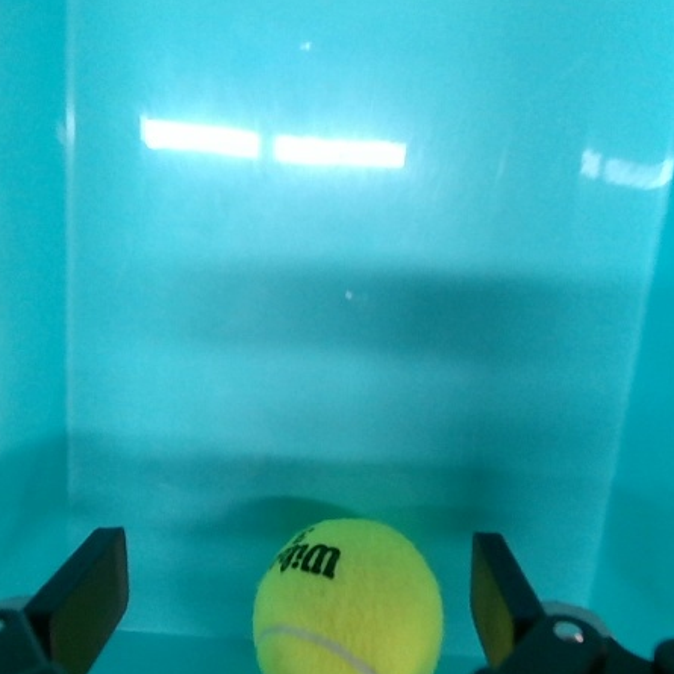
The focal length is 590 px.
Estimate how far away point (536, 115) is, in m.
0.204
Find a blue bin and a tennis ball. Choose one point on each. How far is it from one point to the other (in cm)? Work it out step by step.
Blue bin: at (240, 255), depth: about 21.3 cm
Tennis ball: at (347, 621), depth: about 18.4 cm
Gap across the image: about 12.6 cm
Depth gap = 21.3 - 18.4 = 2.9 cm
Distance = sqrt(gap across the image^2 + depth gap^2) = sqrt(12.6^2 + 2.9^2) = 12.9 cm
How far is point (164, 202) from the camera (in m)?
0.209
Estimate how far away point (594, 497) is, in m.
0.233
